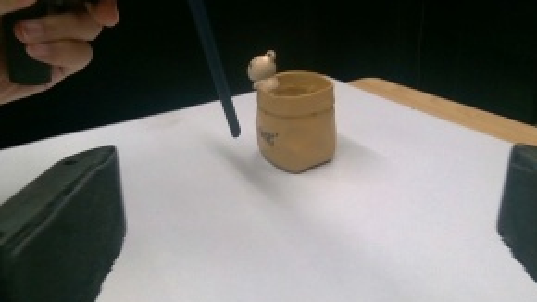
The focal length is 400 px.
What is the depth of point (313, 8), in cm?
112.9
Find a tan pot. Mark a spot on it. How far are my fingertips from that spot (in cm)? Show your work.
Where the fingertips would meet: at (305, 156), depth ≈ 11.2 cm
Tan pot: at (295, 119), depth ≈ 35.8 cm
Ahead = object depth − fingertip depth = 35.8 − 11.2 = 24.6 cm
Right of the fingertips ≈ 1.1 cm
Down from the fingertips ≈ -1.9 cm
Straight-line distance = √(ahead² + right² + down²) = √(24.6² + 1.1² + (-1.9)²) = 24.7 cm
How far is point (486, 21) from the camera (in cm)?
135.4
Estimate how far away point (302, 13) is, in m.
1.107
